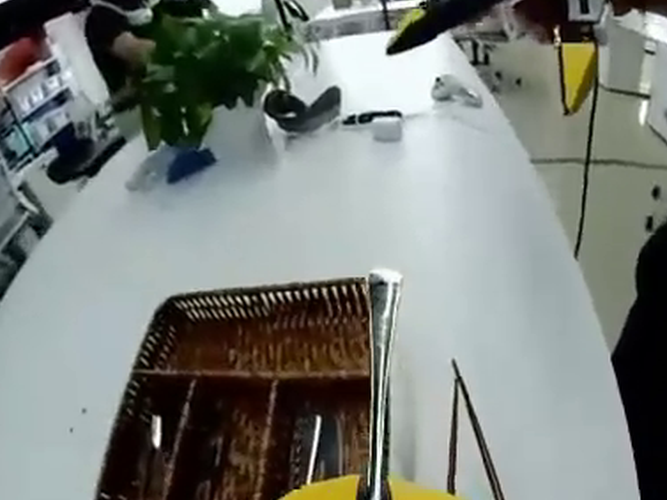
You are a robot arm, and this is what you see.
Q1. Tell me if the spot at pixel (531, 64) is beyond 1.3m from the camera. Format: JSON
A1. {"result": true}

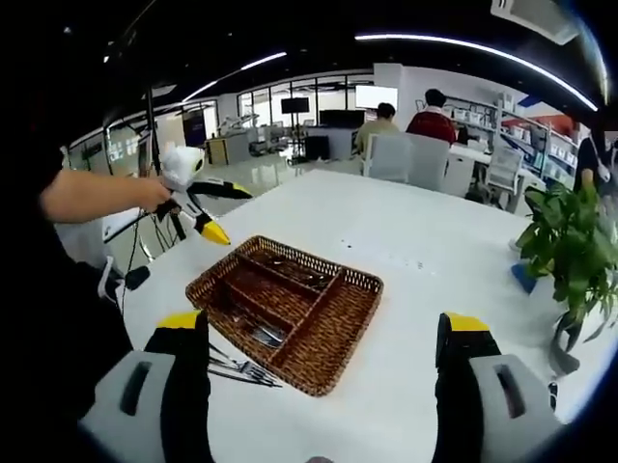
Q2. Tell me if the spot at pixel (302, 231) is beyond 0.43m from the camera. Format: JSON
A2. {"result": true}

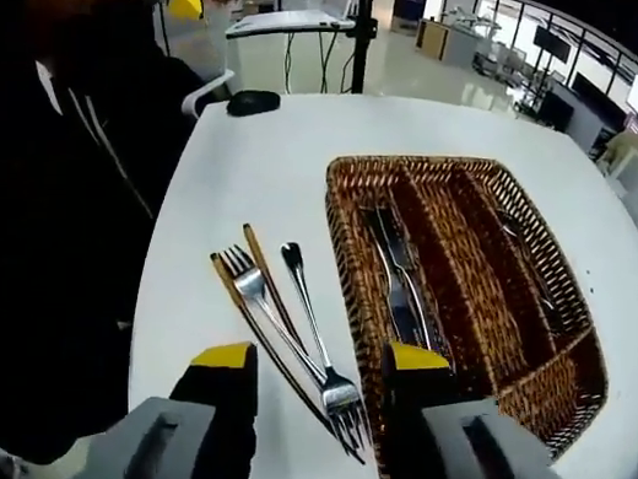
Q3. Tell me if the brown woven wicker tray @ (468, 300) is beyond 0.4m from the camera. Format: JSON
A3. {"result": false}

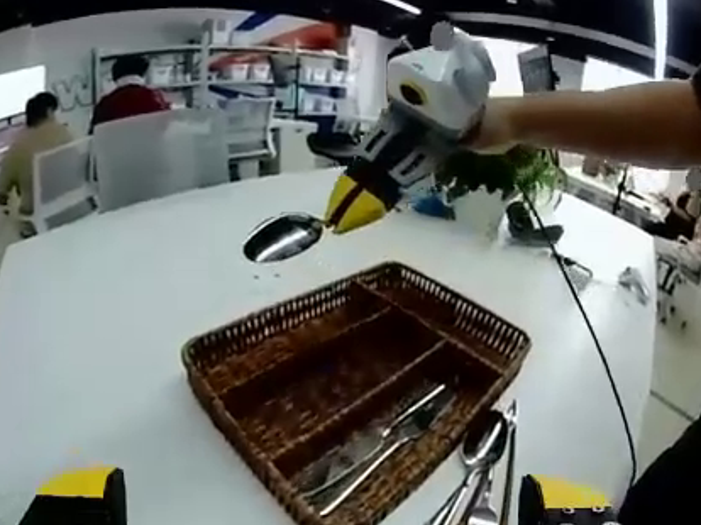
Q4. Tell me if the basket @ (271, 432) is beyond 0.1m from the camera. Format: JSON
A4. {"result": true}

